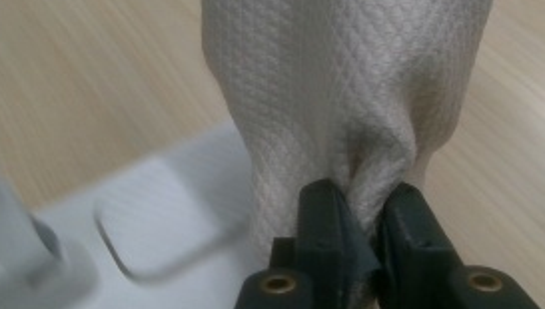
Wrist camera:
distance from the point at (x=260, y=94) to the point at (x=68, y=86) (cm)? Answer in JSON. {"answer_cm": 14.6}
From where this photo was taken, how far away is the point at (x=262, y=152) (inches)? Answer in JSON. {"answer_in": 4.0}
